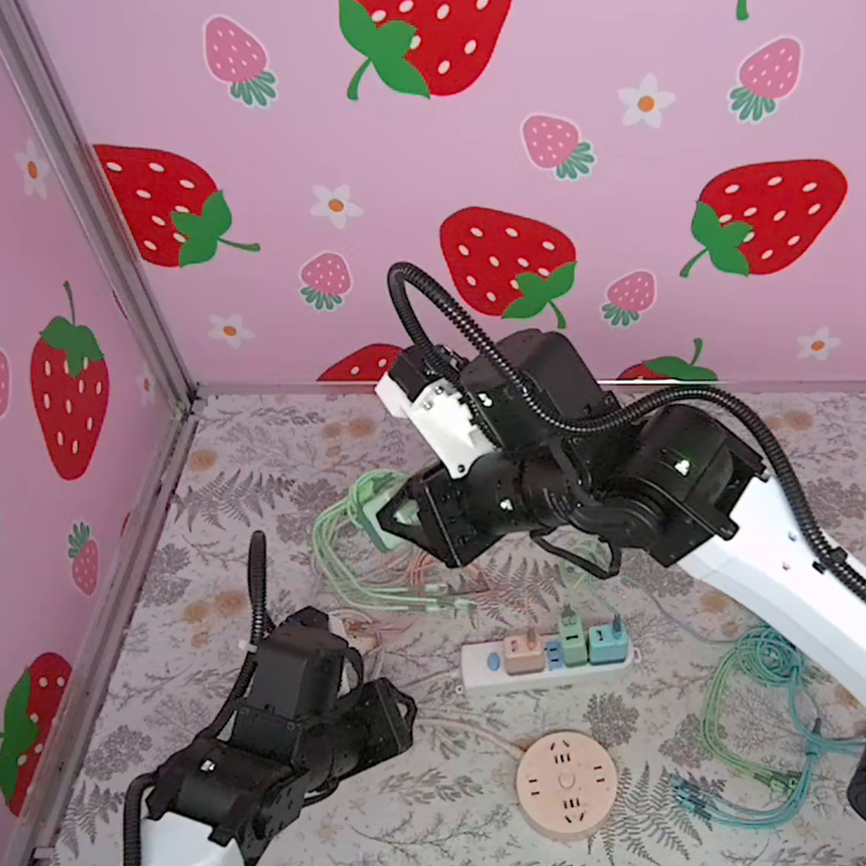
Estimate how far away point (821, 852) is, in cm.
83.9
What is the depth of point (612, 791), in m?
0.851
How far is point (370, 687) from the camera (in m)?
0.727
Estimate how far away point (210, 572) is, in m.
1.050
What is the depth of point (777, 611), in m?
0.492
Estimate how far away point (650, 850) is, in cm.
84.3
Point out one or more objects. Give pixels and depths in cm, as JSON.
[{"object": "round pink power socket", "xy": [565, 783], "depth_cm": 85.6}]
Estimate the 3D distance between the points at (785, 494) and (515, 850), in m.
0.531
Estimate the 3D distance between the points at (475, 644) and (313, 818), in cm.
24.7
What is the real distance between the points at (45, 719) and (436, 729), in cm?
43.4
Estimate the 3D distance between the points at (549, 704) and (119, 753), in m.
0.456
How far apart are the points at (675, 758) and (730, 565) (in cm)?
49.2
